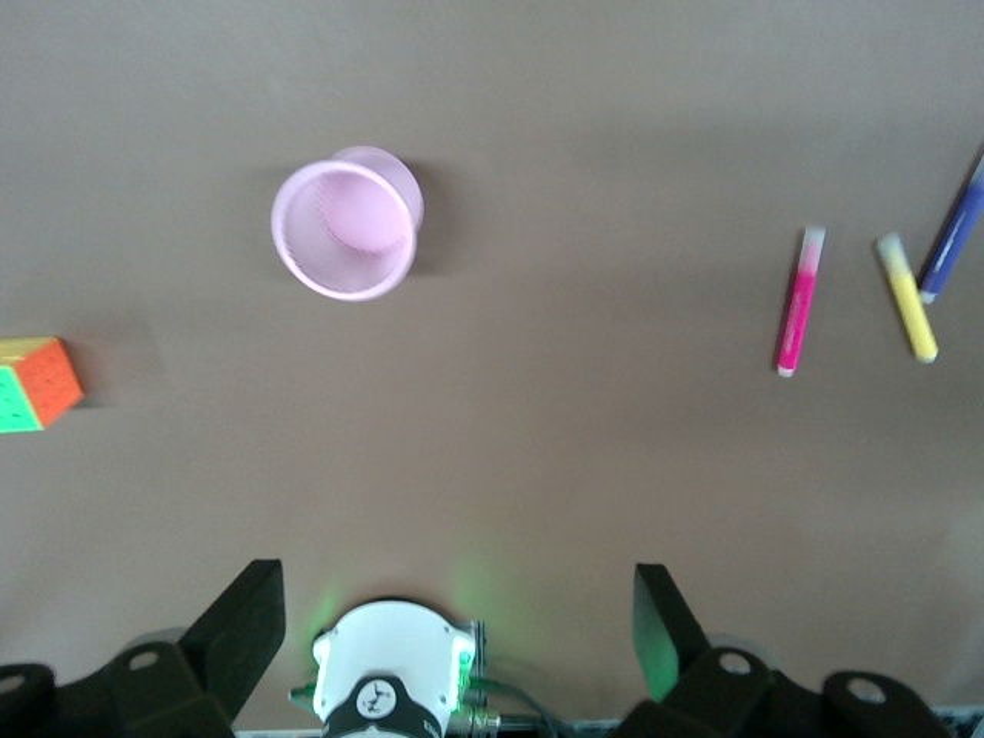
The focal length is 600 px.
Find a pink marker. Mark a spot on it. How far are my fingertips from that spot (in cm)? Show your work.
Where the fingertips would meet: pixel (458, 600), depth ≈ 16.4 cm
Pink marker: pixel (800, 300), depth ≈ 50.8 cm
Forward = object depth - fingertip depth = 50.8 - 16.4 = 34.4 cm
Right of the fingertips ≈ 27.1 cm
Down from the fingertips ≈ -12.7 cm
Distance = √(forward² + right² + down²) = √(34.4² + 27.1² + (-12.7)²) = 45.6 cm
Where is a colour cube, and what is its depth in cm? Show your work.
Location: (34, 383)
Edges: (42, 337), (42, 429)
Span in pixels = 429 - 337 = 92 px
True span ≈ 8.0 cm
Depth = focal length × true span / span in pixels = 600 × 8.0 / 92 = 52.2 cm
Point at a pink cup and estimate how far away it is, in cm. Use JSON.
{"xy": [346, 226], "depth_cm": 47.2}
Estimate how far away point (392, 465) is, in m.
0.588
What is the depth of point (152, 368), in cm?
53.1
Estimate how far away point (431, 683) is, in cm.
62.4
